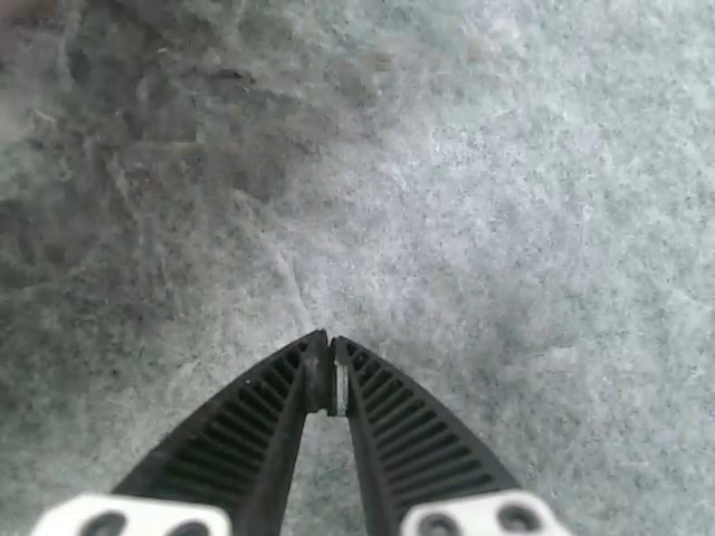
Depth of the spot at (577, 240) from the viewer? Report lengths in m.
0.189 m
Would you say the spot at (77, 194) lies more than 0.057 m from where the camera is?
Yes
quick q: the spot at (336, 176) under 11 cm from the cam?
No
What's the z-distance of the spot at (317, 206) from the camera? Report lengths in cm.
16.2 cm
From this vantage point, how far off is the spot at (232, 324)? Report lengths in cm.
14.6 cm
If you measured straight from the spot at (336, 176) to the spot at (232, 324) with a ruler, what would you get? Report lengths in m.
0.058 m
